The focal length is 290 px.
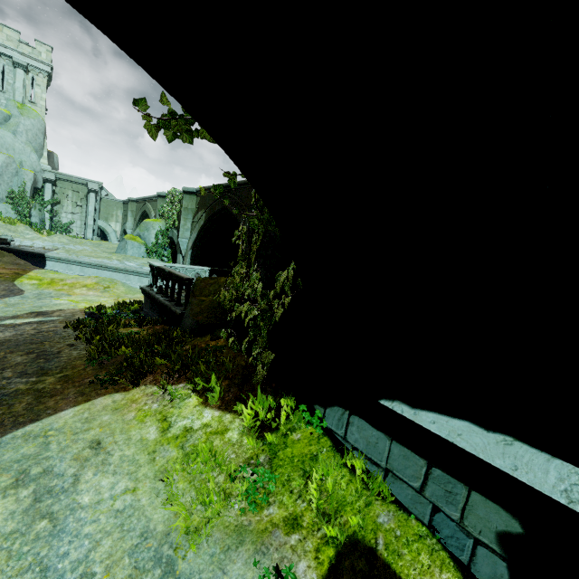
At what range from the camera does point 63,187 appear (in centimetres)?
2866

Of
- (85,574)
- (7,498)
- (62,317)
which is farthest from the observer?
(62,317)

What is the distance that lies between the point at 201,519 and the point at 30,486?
81.3 inches

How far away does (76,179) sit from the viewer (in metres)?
29.0

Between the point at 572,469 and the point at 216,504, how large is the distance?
12.0 feet

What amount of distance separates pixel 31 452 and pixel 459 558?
5.29 m

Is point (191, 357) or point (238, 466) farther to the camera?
point (191, 357)

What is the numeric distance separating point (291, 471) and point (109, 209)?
35858 millimetres

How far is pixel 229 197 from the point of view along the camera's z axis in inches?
555

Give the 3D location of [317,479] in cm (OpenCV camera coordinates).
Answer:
(36, 249, 381)

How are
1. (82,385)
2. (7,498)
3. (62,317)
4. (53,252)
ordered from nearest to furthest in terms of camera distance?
(7,498) → (82,385) → (62,317) → (53,252)

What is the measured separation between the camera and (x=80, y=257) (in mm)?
16172

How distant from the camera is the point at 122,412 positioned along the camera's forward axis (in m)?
4.63

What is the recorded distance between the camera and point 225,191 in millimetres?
14648

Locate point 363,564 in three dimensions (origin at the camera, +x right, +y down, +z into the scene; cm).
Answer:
(76, 285, 299)

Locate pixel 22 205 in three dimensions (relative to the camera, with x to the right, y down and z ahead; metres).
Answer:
(-23.40, -7.33, 25.34)

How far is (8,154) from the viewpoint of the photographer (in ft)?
81.5

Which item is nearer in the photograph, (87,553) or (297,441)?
(87,553)

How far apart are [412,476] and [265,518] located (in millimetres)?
1824

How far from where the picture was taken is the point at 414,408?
11.5ft

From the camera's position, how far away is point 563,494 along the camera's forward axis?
8.10 ft

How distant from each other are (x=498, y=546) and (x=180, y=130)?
574 centimetres

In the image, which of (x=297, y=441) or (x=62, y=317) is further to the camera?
(x=62, y=317)
